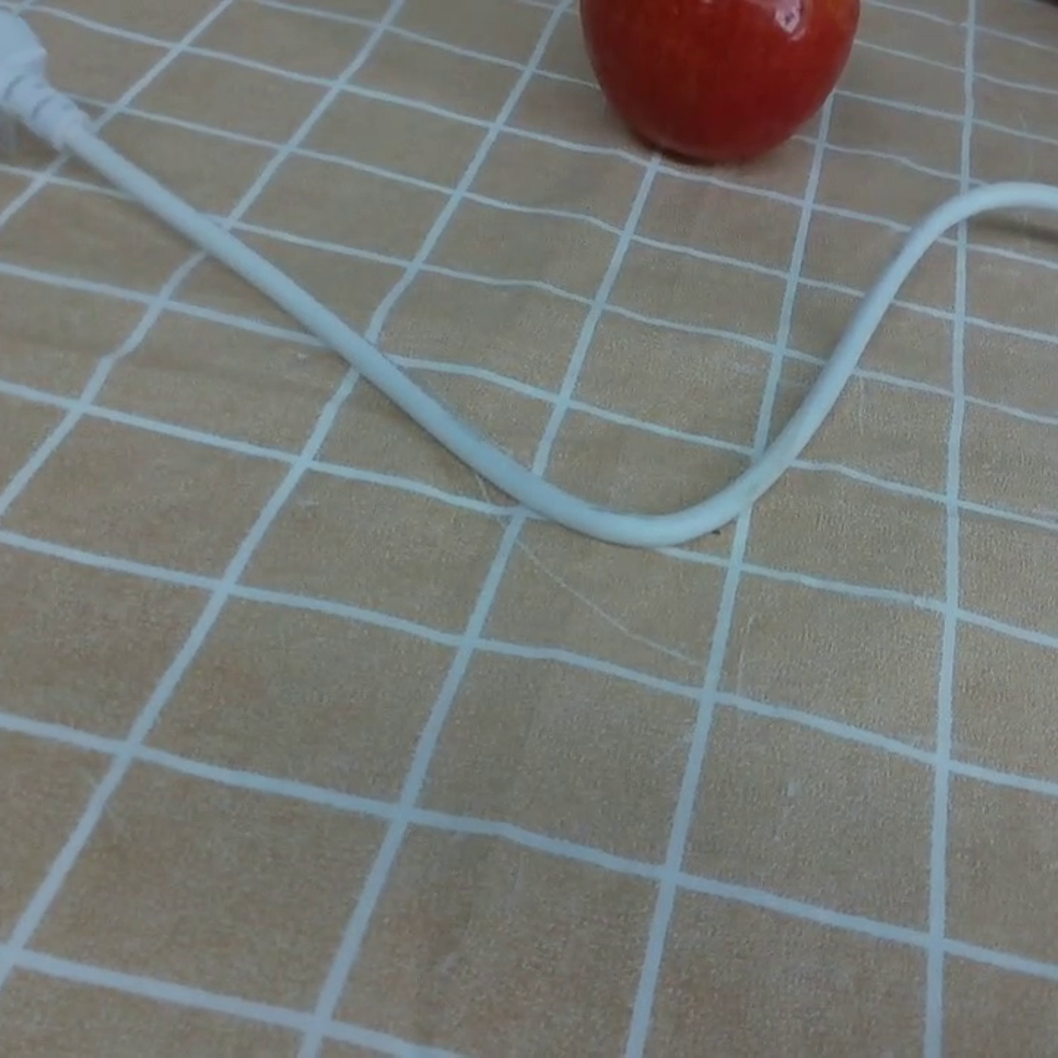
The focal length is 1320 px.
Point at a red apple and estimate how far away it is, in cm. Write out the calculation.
Position in the image: (714, 66)
Edges: (598, 83), (836, 83)
Size in pixels = 836 - 598 = 238 px
Actual size ≈ 6.6 cm
Distance = focal length × actual size / size in pixels = 1320 × 6.6 / 238 = 36.6 cm
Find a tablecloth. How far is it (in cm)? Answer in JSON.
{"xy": [332, 706], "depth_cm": 22.7}
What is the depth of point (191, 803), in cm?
20.9
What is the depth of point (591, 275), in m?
0.333
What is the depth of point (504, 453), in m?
0.281
